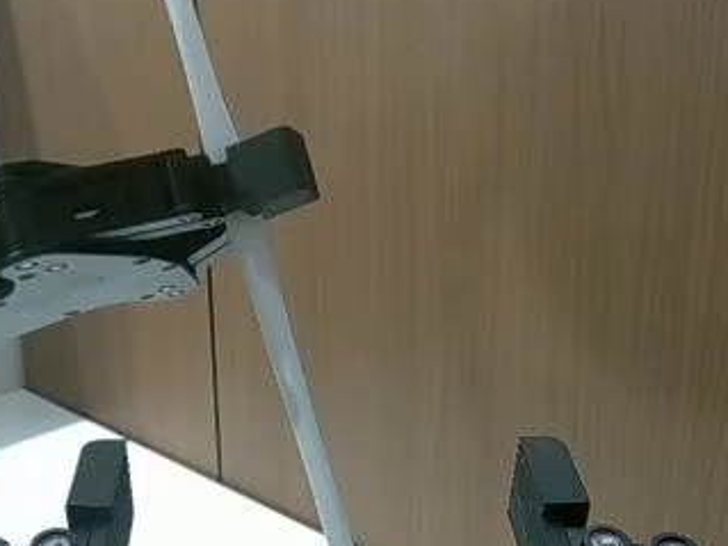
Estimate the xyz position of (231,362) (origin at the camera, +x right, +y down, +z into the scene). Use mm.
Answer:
(-108, 72, 720)

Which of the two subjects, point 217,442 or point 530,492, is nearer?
point 530,492

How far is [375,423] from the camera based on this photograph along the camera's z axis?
0.615 meters

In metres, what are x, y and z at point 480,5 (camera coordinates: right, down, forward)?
(0.061, -0.142, 0.502)

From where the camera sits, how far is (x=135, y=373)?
831 mm

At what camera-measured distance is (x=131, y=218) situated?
0.861ft

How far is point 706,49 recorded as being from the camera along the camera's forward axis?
429 millimetres

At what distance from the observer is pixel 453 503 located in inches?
22.68

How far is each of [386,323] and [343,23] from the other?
19.0 centimetres

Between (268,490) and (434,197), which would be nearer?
(434,197)

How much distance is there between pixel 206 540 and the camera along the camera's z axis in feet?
2.193

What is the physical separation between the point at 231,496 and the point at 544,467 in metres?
0.609

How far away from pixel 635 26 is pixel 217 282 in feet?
1.234

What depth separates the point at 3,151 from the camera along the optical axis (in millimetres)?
912

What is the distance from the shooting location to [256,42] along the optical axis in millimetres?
626

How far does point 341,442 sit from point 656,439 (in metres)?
0.238

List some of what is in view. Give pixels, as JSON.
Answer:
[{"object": "straw", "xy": [286, 359]}]
